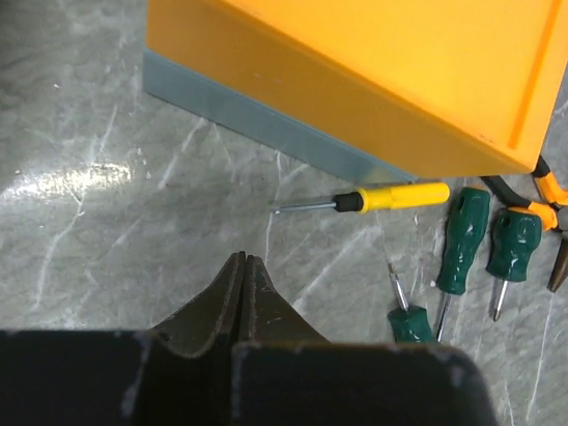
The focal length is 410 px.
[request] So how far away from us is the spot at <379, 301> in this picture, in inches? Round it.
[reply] 13 in
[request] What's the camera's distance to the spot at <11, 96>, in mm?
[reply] 227 mm
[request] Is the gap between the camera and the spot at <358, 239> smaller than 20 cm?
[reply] no
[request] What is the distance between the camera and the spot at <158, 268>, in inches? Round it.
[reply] 10 in
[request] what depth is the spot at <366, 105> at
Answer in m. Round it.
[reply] 0.16 m
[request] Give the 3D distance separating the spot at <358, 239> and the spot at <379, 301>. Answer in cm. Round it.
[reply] 5 cm
